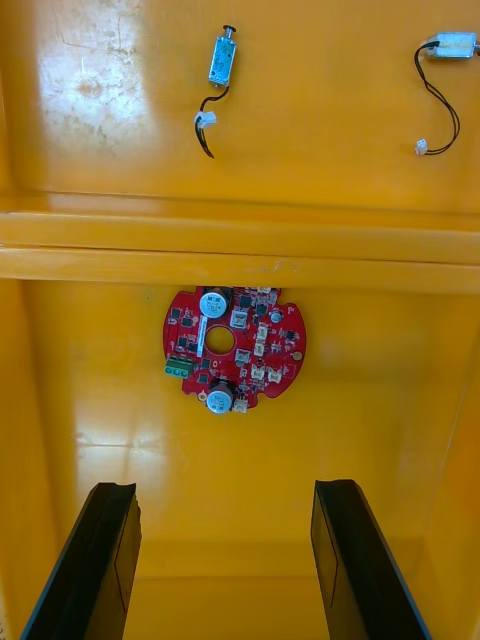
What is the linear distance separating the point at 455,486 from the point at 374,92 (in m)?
0.279

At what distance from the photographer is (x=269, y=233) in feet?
0.572

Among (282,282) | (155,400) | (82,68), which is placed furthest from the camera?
(155,400)

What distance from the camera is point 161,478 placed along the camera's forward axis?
0.291 m

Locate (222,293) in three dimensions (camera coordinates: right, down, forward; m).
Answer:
(-0.005, -0.010, 0.230)

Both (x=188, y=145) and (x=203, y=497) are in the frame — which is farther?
(x=203, y=497)

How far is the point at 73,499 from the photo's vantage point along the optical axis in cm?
29.4

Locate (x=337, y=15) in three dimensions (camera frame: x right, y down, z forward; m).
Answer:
(0.056, -0.154, 0.203)

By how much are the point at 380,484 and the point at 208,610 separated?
0.559 feet

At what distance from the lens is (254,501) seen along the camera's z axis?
302mm

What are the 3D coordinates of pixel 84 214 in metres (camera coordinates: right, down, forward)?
(-0.063, -0.041, 0.168)

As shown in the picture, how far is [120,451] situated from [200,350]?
0.335ft

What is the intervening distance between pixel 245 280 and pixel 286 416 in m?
0.136

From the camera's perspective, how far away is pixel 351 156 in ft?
0.739

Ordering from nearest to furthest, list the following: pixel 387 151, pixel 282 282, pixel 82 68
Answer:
1. pixel 282 282
2. pixel 82 68
3. pixel 387 151

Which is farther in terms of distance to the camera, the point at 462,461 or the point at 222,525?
the point at 222,525

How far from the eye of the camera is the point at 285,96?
0.214 metres

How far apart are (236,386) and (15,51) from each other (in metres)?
0.223

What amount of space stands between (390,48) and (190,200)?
0.135 m

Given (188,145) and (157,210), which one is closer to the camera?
(157,210)

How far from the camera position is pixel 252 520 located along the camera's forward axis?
0.308 m

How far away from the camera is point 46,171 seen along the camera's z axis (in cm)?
22.1

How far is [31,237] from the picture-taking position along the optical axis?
170mm
